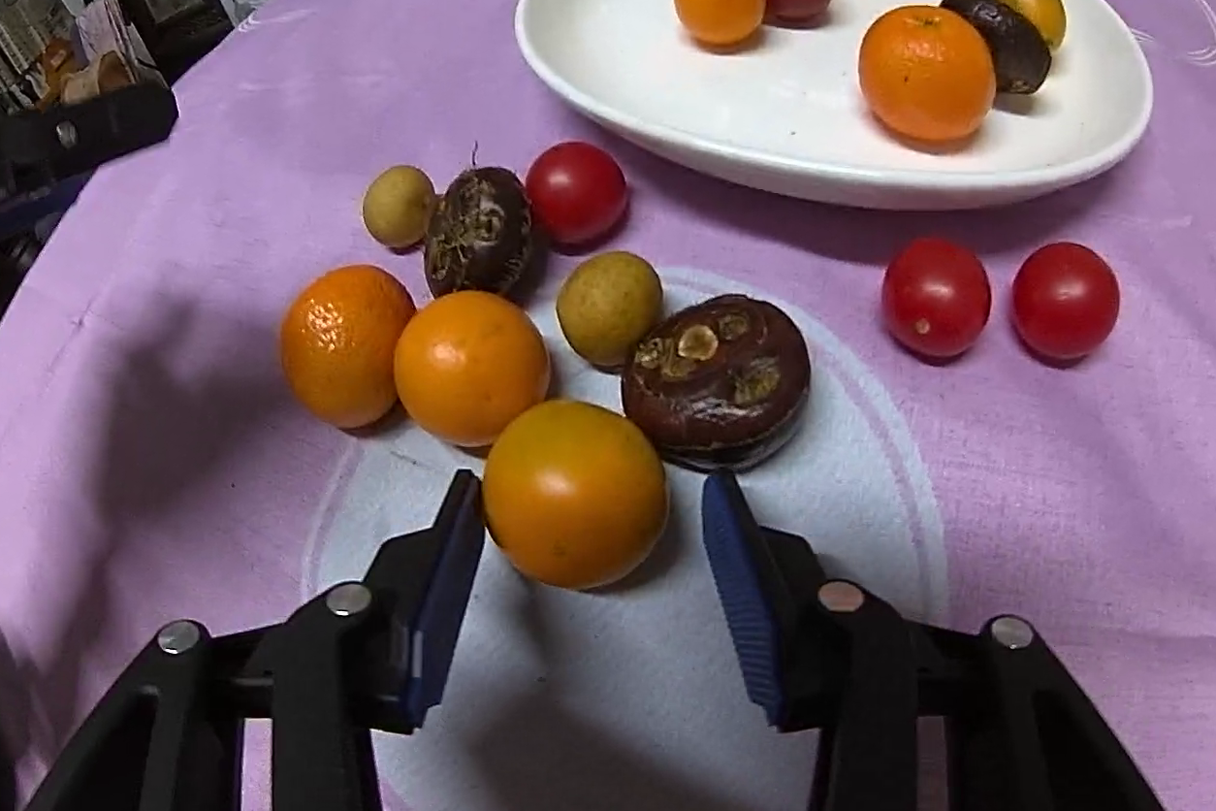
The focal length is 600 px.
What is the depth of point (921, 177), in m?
0.119
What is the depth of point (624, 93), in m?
0.202
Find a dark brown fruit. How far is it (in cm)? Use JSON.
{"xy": [714, 385], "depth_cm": 12.0}
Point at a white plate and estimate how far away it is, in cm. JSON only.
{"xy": [779, 118], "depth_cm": 18.3}
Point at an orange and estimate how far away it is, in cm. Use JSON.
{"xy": [574, 495], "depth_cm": 10.4}
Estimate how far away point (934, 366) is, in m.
0.131
